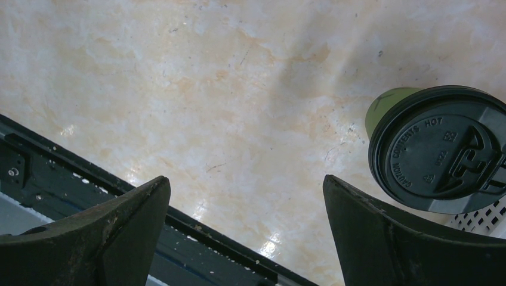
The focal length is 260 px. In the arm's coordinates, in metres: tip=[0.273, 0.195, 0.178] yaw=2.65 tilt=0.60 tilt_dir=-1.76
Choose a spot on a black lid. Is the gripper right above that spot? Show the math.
Black lid: at (438, 156)
Where the gripper would land: (277, 121)
Gap right in the image ≈ 0.120 m
Gap up in the image ≈ 0.007 m (measured parallel to the ground, though from here the point appears below the landing spot)
Image right, in the arm's axes = (cos(yaw), sin(yaw)) = (cos(2.65), sin(2.65)) = (-0.882, 0.472)
Image up, in the arm's axes = (-sin(yaw), cos(yaw)) = (-0.472, -0.882)
Move = gap right × image right + gap up × image up = 0.120 × (-0.882, 0.472) + 0.007 × (-0.472, -0.882) = (-0.109, 0.050) m
New position = tip + move = (0.273, 0.195) + (-0.109, 0.050) = (0.164, 0.245) m
Length of the move = √((-0.109)² + 0.050²) = 0.120 m
Lined up (within 0.02 m)? 0.120 ≥ 0.02, so no
